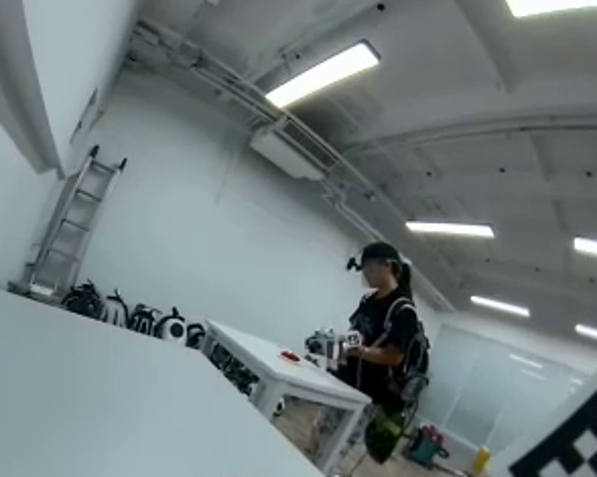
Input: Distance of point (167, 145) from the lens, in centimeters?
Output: 335.6 centimeters
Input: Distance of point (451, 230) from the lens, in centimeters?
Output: 388.3 centimeters
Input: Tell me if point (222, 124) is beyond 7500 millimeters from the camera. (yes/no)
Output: no
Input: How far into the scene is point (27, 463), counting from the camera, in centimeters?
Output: 13.9 centimeters
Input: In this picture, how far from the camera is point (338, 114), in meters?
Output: 3.645 meters
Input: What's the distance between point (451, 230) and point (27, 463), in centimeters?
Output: 431.0 centimeters
